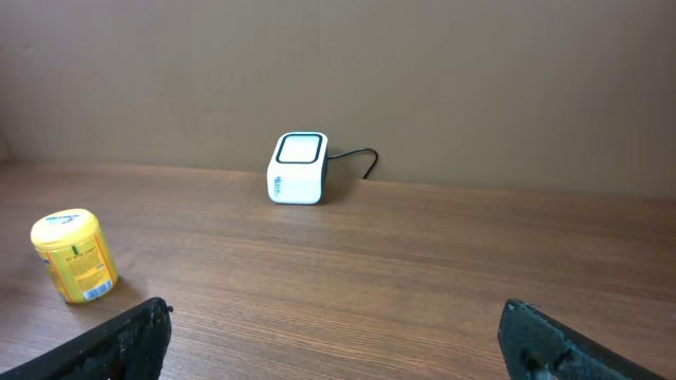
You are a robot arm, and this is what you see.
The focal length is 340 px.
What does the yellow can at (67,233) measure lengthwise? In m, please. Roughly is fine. 0.10
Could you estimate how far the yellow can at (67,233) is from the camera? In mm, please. 337
